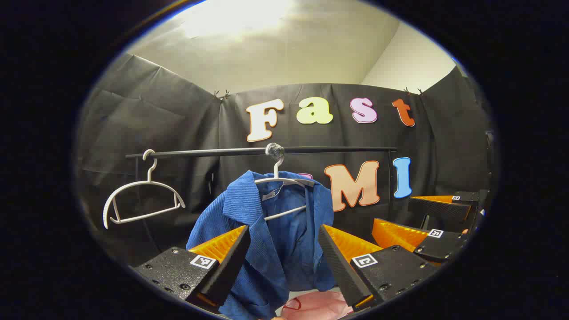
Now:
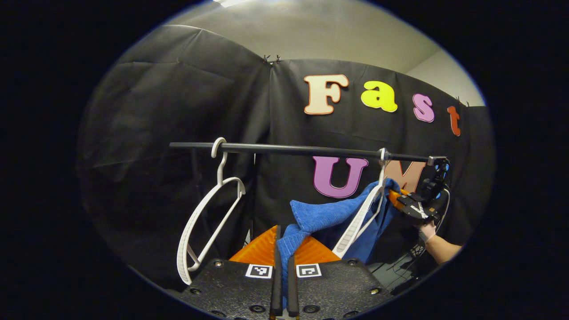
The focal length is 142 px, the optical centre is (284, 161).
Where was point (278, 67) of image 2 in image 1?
[227, 102]
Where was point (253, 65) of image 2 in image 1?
[203, 102]
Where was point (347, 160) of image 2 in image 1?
hidden
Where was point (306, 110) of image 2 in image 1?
[249, 138]
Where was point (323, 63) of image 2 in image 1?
[263, 91]
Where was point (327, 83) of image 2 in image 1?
[265, 110]
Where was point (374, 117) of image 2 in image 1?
[312, 131]
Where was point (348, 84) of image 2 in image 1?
[283, 106]
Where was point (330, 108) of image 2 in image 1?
[269, 133]
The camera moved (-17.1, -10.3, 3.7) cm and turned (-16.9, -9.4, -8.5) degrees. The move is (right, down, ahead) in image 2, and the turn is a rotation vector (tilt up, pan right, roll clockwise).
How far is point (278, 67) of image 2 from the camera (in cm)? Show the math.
In image 1: (227, 102)
Lens distortion: too large to triangulate
Depth ≈ 81.4 cm
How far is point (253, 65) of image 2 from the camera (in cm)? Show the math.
In image 1: (203, 102)
Lens distortion: too large to triangulate
Depth ≈ 67.7 cm
